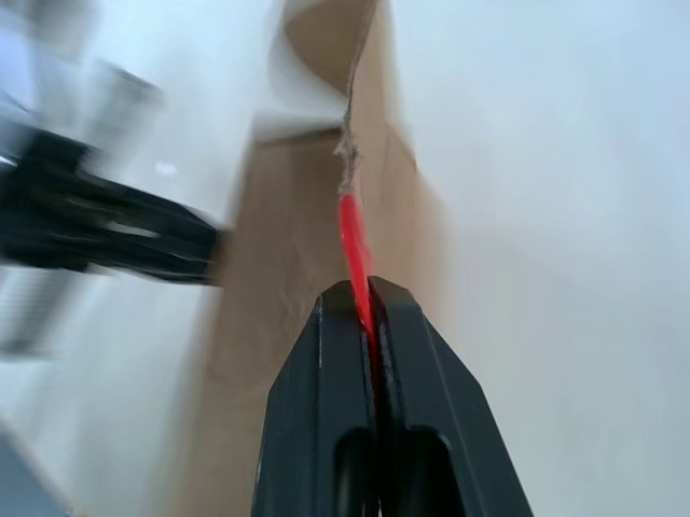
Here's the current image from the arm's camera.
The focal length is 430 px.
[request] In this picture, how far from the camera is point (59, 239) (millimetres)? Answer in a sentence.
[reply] Along the camera's viewing axis, point (59, 239) is 152 mm out.
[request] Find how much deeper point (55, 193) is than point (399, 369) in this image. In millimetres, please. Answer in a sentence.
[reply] The extra depth of point (55, 193) over point (399, 369) is 92 mm.
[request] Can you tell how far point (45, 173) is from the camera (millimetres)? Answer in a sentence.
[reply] Measured from the camera, point (45, 173) is 155 mm away.
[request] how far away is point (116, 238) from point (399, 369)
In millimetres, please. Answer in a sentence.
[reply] Going straight from point (399, 369) to point (116, 238) covers 135 mm.
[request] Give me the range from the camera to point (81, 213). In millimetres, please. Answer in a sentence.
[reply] The distance from the camera to point (81, 213) comes out to 156 mm.
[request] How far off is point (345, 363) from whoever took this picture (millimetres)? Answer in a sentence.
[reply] The distance between the lens and point (345, 363) is 62 mm.
